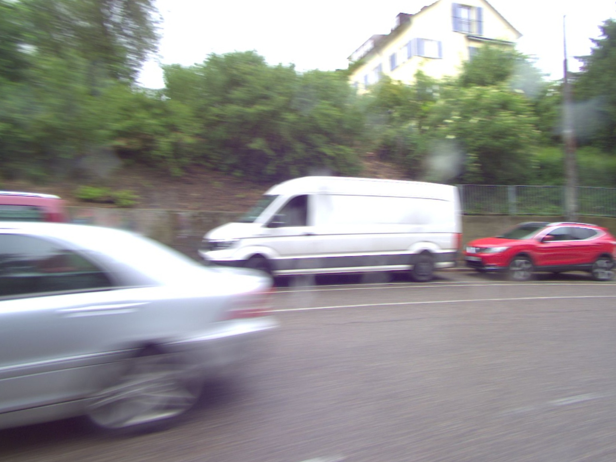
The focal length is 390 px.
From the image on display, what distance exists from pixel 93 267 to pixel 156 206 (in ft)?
33.4

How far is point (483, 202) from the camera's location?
55.8 feet

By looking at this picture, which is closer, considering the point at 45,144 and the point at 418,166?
the point at 45,144

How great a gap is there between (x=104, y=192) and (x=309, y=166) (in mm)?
7556

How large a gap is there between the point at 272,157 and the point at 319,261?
700cm

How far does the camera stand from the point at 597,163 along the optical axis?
66.3ft

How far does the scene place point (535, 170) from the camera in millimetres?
18397

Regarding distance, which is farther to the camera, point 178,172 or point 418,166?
point 418,166

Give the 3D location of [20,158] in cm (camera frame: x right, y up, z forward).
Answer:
(-841, 204, 1127)

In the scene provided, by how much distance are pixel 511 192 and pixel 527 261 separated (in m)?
7.48

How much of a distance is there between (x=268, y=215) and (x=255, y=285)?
5565 millimetres

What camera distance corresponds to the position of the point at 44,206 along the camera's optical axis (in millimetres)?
7179

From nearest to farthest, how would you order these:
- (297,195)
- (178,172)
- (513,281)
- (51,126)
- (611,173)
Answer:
(297,195)
(513,281)
(51,126)
(178,172)
(611,173)

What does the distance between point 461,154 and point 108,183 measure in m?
13.5

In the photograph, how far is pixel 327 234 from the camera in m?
9.16

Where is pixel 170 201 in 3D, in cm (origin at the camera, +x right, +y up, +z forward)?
(-450, 91, 1275)

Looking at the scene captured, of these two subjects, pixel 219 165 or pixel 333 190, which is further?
pixel 219 165

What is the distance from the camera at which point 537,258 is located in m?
11.1

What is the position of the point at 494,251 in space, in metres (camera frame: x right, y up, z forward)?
(5.16, -0.56, 10.98)

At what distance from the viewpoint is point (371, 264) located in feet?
31.8

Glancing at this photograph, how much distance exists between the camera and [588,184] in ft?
59.3

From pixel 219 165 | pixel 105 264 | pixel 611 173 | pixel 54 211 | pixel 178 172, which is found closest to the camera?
pixel 105 264

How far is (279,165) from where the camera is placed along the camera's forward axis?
1569 centimetres
